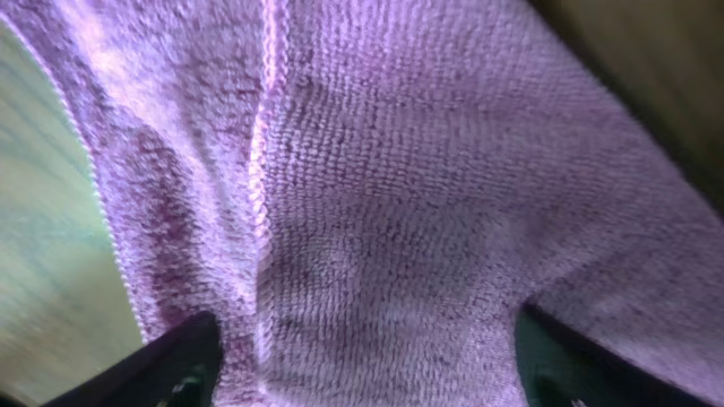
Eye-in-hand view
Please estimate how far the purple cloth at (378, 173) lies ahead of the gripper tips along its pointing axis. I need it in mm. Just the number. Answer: 6
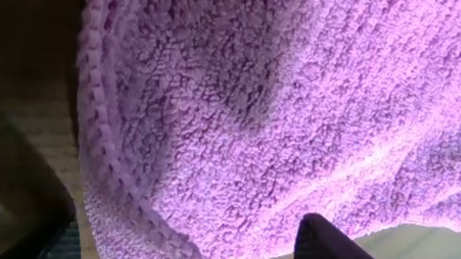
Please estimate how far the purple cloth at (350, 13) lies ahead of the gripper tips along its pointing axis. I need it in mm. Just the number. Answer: 41
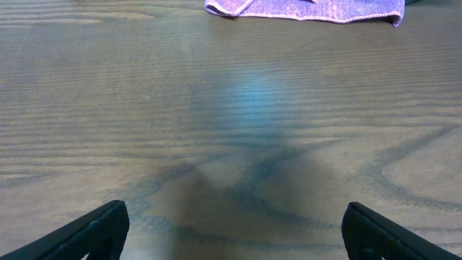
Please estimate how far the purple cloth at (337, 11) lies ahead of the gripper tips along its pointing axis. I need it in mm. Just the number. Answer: 248
